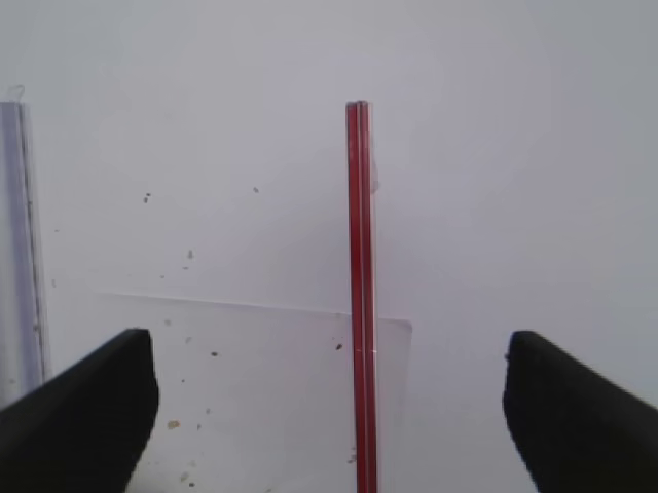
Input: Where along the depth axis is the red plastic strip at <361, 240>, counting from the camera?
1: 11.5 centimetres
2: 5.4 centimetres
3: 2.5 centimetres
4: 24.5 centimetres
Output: 4: 24.5 centimetres
